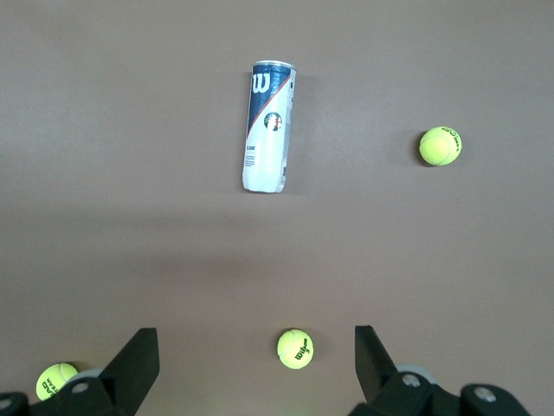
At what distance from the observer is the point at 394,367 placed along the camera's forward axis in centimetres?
11.4

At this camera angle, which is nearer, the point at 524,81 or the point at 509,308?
the point at 524,81

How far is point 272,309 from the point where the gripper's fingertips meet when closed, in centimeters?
51.4

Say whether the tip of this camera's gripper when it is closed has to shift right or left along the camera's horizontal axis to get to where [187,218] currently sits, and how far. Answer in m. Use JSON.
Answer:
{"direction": "left", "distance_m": 0.162}

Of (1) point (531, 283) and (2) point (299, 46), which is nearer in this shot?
(2) point (299, 46)

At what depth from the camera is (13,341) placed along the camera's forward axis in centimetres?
66.5

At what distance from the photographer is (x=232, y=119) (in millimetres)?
610

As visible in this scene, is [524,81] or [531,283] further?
[531,283]

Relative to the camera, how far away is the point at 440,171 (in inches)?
24.56

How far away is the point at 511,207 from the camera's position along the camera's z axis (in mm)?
633

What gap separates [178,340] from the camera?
667 millimetres

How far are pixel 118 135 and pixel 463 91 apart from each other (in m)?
0.636

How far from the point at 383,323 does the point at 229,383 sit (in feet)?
1.100

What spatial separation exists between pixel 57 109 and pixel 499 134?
812 mm

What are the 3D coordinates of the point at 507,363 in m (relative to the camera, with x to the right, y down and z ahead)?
(0.467, 0.315, 0.677)

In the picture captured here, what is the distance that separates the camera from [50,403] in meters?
0.102

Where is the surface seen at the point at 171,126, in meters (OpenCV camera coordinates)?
(-0.195, -0.150, 0.610)

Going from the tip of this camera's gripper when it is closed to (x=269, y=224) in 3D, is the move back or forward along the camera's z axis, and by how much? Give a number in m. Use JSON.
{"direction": "forward", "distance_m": 0.472}

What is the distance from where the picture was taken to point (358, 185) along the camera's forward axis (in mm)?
627

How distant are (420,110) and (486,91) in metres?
0.125

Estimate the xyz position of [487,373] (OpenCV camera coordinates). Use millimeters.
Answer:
(429, 338, 681)

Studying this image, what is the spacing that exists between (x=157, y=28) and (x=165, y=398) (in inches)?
28.18

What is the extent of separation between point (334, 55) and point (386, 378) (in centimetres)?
58.9

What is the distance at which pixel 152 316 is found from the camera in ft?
2.163

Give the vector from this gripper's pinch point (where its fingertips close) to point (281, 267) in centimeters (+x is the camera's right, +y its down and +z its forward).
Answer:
(1.6, 5.2, 48.4)
